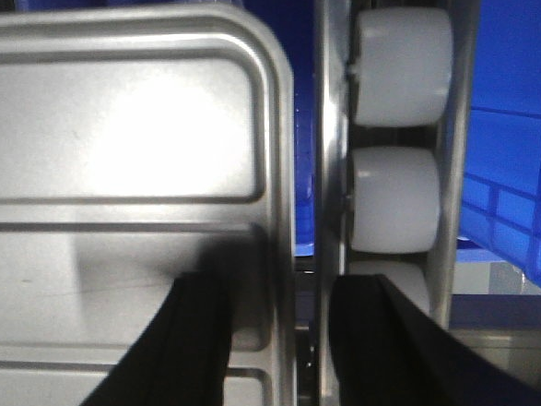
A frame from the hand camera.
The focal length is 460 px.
Input: Do you have the rollers in sight? Reply YES or NO.
Output: YES
